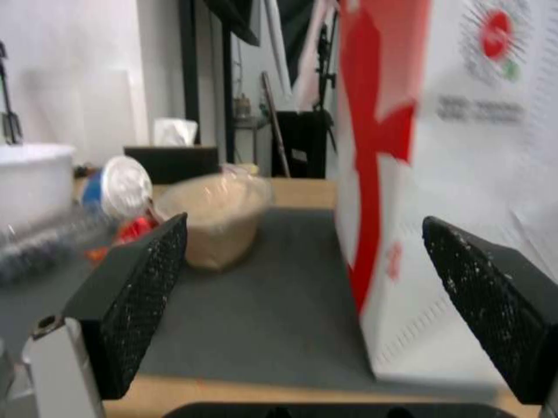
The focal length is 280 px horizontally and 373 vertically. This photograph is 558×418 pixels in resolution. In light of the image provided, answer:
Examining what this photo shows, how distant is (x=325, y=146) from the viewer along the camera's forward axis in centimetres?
237.8

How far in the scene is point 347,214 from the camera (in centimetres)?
30.6

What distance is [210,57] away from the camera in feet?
3.890

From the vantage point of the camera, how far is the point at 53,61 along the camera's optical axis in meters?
0.820

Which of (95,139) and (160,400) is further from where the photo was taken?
(95,139)

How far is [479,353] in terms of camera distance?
0.210m

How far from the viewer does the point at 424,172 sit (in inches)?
7.22

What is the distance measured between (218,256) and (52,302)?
199 millimetres

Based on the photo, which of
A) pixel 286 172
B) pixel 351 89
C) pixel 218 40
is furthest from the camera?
pixel 286 172

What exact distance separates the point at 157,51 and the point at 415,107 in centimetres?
91.3

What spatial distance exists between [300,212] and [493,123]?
0.402m

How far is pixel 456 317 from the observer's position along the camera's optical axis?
0.673ft

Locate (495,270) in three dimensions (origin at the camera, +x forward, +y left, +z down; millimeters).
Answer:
(83, -63, 13)

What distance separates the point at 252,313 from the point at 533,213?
24.6 centimetres

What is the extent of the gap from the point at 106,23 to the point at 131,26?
0.236 ft

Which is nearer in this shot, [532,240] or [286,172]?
[532,240]

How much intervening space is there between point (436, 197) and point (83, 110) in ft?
3.156

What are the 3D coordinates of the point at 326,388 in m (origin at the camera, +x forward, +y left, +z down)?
(0.221, -0.035, 0.105)

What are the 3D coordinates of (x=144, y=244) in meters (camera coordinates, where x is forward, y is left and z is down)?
(0.094, 0.046, 0.008)

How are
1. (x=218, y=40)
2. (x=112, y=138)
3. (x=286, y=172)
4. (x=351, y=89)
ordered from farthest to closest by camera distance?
(x=286, y=172) → (x=218, y=40) → (x=112, y=138) → (x=351, y=89)

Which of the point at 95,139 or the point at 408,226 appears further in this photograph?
the point at 95,139

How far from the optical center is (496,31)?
0.540 ft

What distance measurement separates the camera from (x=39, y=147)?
24.54 inches
